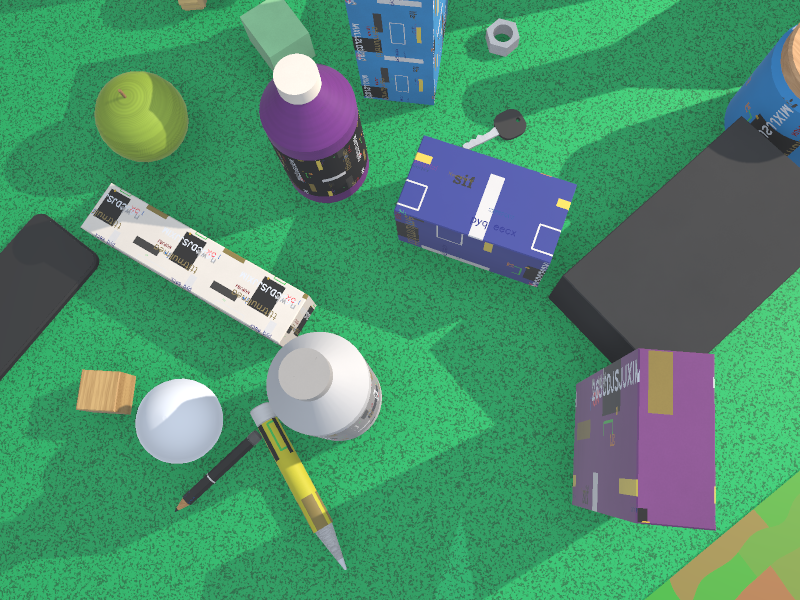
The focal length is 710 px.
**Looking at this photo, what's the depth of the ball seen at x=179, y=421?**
roughly 50.6 centimetres

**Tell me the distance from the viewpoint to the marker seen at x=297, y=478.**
roughly 53.6 centimetres

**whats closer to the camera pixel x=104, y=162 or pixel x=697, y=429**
pixel x=697, y=429

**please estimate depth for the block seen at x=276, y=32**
roughly 60.2 centimetres

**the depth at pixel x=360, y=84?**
roughly 62.6 centimetres

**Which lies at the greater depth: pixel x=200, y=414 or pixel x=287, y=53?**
pixel x=287, y=53

